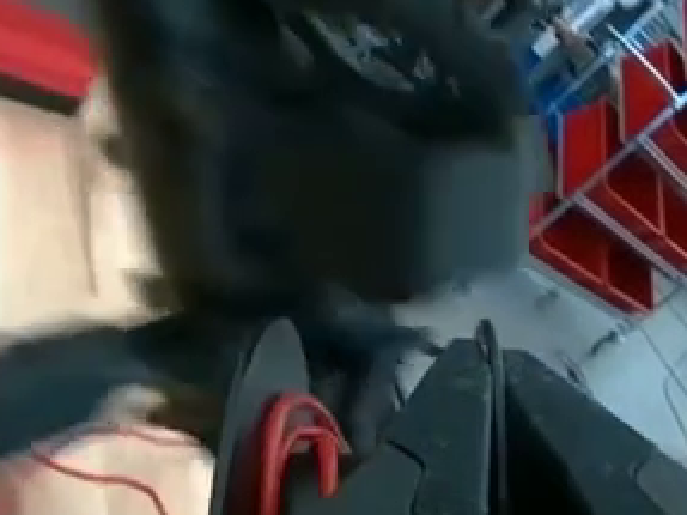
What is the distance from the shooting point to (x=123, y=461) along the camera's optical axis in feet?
1.057

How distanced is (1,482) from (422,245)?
0.645 ft

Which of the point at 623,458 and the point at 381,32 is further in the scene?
the point at 381,32

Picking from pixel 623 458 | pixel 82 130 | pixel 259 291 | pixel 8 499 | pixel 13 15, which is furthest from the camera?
pixel 82 130

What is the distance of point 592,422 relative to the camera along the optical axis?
3.07 inches

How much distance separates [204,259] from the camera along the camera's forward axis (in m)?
0.187

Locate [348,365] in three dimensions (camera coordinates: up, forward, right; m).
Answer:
(-0.029, 0.211, 0.002)

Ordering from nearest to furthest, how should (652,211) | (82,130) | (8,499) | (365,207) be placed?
1. (365,207)
2. (8,499)
3. (82,130)
4. (652,211)

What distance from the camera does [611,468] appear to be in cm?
6.8

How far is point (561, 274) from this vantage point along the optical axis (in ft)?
10.696

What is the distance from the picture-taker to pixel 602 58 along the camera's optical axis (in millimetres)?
3137

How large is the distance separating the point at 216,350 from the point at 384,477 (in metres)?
0.124

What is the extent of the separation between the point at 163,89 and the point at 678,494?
148 millimetres

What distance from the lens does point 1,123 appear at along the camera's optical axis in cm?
41.8

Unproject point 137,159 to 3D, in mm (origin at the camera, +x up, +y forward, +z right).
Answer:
(24, 191, -49)

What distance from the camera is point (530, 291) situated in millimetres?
3679

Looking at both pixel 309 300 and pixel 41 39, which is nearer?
pixel 309 300

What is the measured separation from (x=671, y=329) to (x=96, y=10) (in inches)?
196.46

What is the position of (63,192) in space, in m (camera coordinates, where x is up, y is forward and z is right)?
(0.034, 0.415, -0.143)

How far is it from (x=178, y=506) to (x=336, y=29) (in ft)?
0.734

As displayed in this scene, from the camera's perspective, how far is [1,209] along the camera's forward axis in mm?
374

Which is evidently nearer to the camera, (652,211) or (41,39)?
(41,39)

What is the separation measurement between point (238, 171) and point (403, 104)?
42 millimetres
